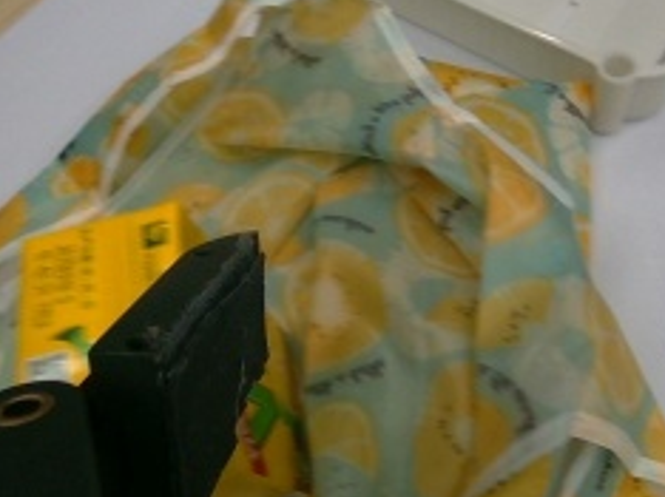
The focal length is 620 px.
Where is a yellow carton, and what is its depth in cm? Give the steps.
Position in the image: (98, 262)
Edge pixels: (17, 356), (139, 210)
Span in the image = √((139 − 17)² + (356 − 210)²) = 190 px
Real span ≈ 4.2 cm
Depth = focal length × real span / span in the image = 620 × 4.2 / 190 = 13.7 cm
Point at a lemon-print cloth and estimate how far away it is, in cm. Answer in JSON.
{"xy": [481, 450], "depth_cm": 17.0}
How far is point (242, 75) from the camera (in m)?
0.267
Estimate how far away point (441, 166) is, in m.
0.210
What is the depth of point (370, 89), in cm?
23.9
